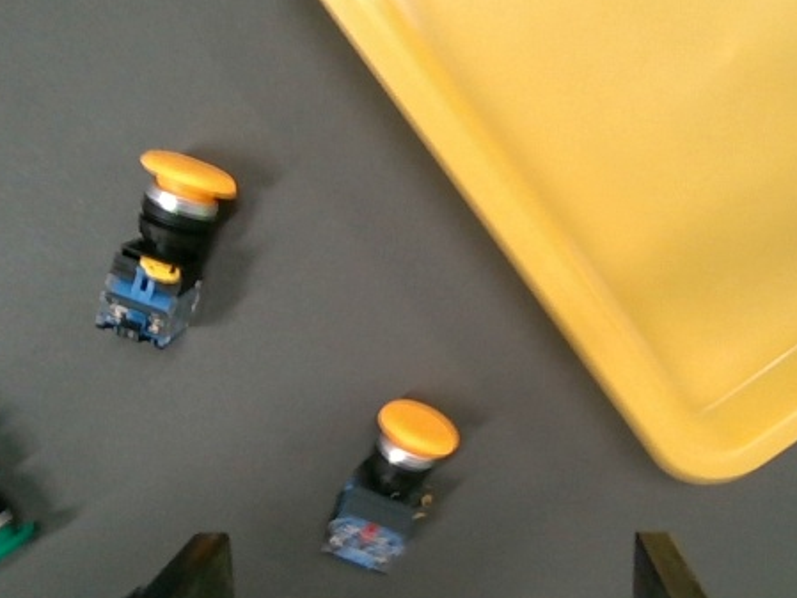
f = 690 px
Checking: how far is the yellow button located at (418, 428) from my camera right now? A rough figure will do. Tell me briefly. The yellow button located at (418, 428) sits about 32 centimetres away.
Check the length of the yellow button located at (418, 428). A rough figure will do. Tell me briefly. It's 4 centimetres long.
